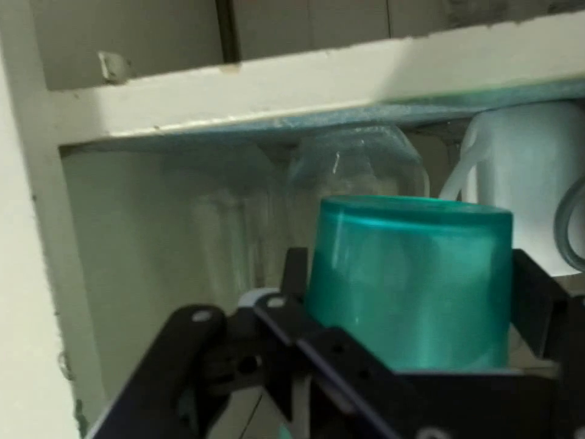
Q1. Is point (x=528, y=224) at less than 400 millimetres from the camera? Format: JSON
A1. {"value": true}

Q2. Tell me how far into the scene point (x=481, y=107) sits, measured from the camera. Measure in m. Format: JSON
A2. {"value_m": 0.227}

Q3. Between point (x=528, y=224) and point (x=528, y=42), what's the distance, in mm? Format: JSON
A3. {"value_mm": 110}

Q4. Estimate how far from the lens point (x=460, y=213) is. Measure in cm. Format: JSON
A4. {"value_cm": 12.8}

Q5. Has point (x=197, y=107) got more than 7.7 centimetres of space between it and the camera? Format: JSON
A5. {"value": true}

